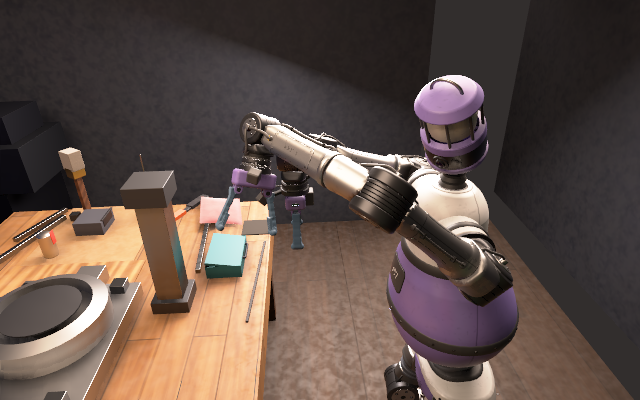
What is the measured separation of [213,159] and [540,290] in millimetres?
2422

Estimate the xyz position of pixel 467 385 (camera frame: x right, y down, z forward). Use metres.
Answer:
(0.442, 0.556, 1.282)

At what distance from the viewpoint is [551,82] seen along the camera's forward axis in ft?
9.76

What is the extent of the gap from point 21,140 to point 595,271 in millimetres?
3523

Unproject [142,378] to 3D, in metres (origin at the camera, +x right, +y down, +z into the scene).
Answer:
(-0.534, 0.537, 1.286)

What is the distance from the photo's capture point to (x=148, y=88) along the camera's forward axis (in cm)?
294.1

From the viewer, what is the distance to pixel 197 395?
1.23 meters

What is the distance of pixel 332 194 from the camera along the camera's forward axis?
3409 mm

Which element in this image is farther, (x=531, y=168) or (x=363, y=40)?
(x=531, y=168)

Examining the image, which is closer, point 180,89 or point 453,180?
point 453,180

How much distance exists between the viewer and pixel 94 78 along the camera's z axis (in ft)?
9.48

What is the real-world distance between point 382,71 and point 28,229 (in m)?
2.30

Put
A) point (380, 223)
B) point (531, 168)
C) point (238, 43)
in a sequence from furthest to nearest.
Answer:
point (531, 168) → point (238, 43) → point (380, 223)

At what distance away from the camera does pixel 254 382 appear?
1266 mm

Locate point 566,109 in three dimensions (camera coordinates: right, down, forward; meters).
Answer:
(1.626, -0.597, 2.822)

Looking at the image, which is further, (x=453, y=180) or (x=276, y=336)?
(x=276, y=336)

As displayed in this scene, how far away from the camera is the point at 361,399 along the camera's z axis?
6.750 feet

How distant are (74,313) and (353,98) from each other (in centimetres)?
227.7

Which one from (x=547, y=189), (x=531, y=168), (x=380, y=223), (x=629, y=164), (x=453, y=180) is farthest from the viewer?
(x=531, y=168)

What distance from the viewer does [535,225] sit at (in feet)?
10.70

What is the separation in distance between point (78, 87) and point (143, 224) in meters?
2.06

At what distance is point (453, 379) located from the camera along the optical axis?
1296mm

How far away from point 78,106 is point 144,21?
775 mm
